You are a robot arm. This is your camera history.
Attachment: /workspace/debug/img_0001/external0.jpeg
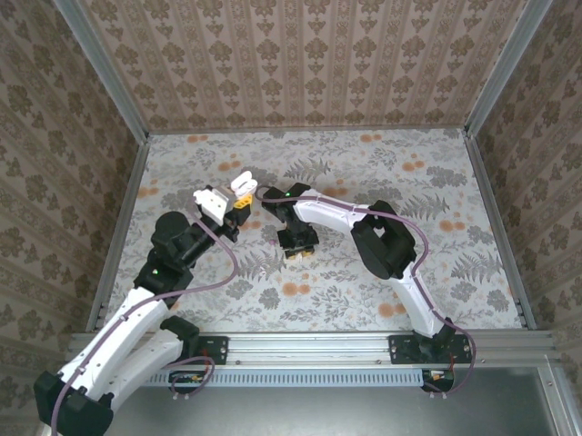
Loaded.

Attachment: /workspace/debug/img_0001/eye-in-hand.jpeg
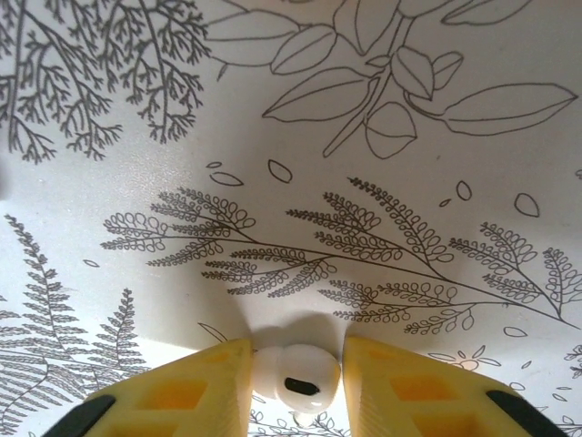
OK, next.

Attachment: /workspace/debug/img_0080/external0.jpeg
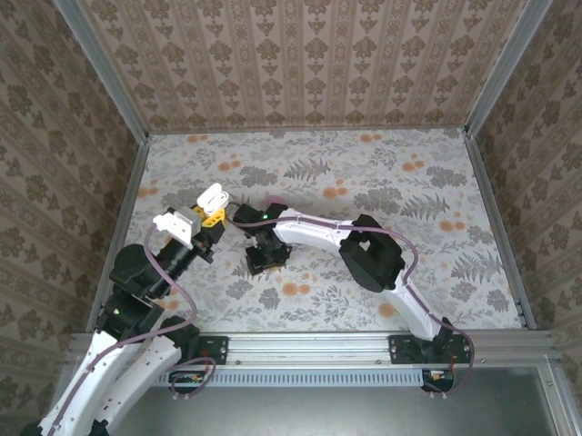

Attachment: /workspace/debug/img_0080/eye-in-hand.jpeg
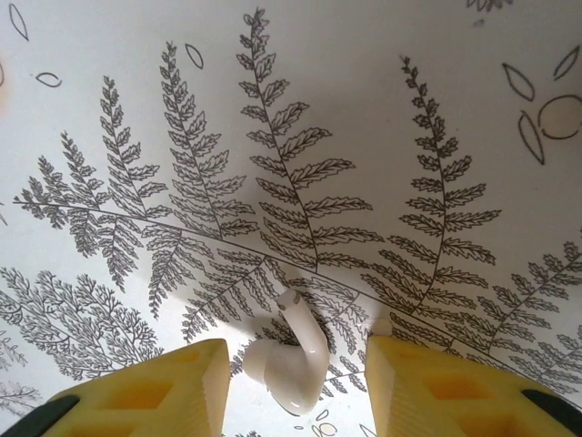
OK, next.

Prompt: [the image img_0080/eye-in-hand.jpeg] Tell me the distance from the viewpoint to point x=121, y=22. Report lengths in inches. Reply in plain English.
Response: Looks like 2.8 in.

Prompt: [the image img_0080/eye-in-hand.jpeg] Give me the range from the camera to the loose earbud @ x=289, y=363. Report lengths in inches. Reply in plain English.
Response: About 3.6 in from the camera.

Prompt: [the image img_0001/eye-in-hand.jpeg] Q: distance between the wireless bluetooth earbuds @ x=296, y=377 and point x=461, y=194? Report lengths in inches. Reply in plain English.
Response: Best guess: 2.2 in.

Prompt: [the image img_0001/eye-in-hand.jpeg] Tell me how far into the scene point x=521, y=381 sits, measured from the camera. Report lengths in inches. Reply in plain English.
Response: Approximately 3.8 in.

